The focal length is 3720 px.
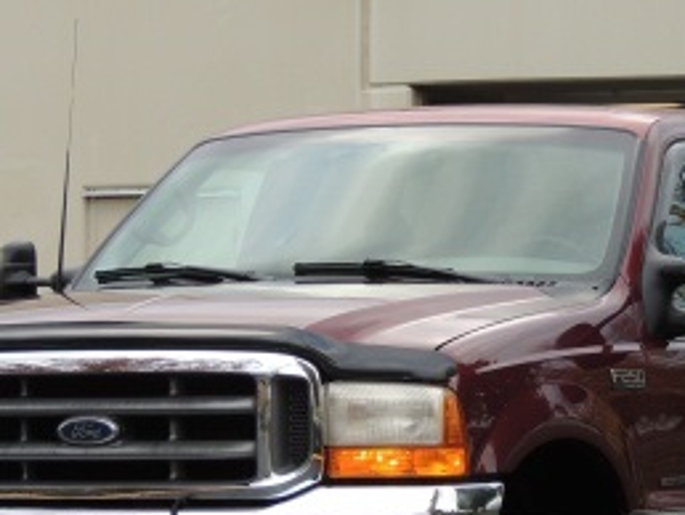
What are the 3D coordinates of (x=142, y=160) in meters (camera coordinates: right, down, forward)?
(-1.39, -0.67, 25.88)

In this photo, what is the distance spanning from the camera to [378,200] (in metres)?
11.8

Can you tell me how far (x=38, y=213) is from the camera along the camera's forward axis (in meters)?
26.1

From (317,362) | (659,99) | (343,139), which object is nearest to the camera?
(317,362)

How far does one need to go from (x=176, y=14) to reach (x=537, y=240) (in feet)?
47.6

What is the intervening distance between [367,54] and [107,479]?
49.9 ft

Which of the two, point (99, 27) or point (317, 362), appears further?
point (99, 27)

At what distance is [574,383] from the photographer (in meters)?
10.7

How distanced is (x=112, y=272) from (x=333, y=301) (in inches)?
53.1

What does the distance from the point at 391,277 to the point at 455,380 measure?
1.15 metres

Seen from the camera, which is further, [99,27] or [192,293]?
[99,27]

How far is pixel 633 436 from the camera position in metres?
11.0

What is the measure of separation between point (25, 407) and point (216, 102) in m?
15.3

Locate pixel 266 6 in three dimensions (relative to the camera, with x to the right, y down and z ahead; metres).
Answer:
(-0.52, -1.73, 25.62)

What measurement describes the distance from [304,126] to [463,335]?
84.8 inches

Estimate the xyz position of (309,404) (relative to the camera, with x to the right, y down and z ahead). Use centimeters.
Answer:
(-9, 40, 1009)

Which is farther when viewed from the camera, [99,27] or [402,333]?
[99,27]

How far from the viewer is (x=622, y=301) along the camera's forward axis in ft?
36.6

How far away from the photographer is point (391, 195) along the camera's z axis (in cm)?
1177

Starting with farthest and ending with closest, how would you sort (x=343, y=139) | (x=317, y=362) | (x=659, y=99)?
(x=659, y=99)
(x=343, y=139)
(x=317, y=362)

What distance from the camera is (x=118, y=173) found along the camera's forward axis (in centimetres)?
2603

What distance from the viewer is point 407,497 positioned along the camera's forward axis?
10019 mm

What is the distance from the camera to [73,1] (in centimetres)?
2610
